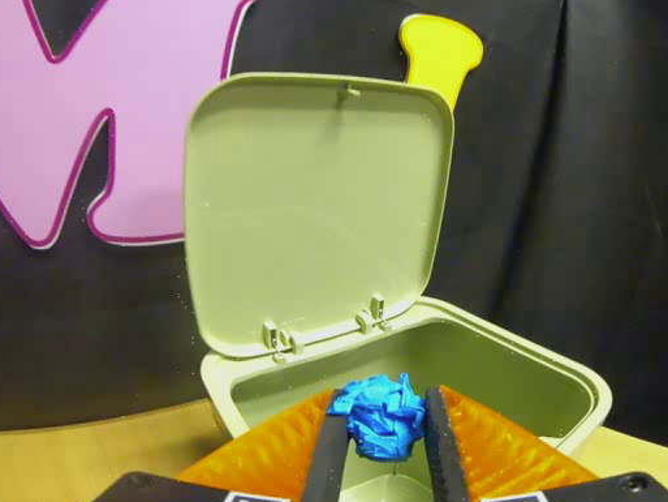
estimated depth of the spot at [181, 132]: 32.3 centimetres.
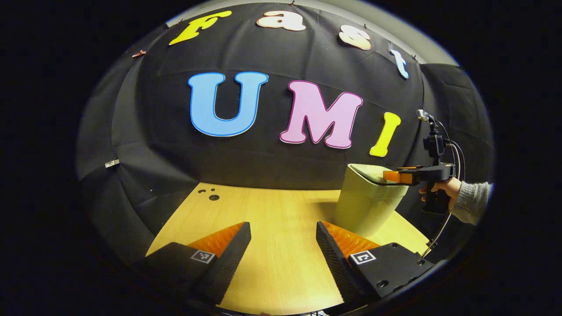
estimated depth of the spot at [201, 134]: 52.0 centimetres.
